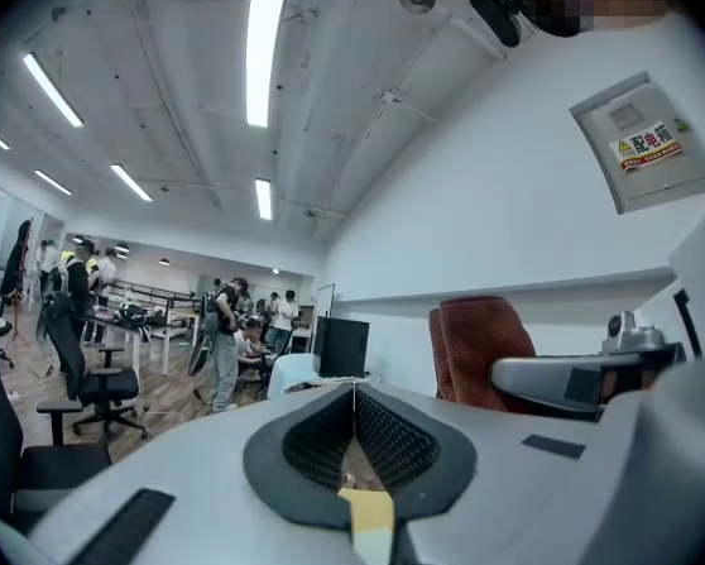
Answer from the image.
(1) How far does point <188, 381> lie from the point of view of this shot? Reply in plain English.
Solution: Along the camera's viewing axis, point <188, 381> is 1.99m out.
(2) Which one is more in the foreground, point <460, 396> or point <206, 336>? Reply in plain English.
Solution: Of point <460, 396> and point <206, 336>, the one in front from the camera's view is point <460, 396>.
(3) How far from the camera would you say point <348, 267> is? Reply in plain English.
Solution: Measured from the camera, point <348, 267> is 2.95m away.
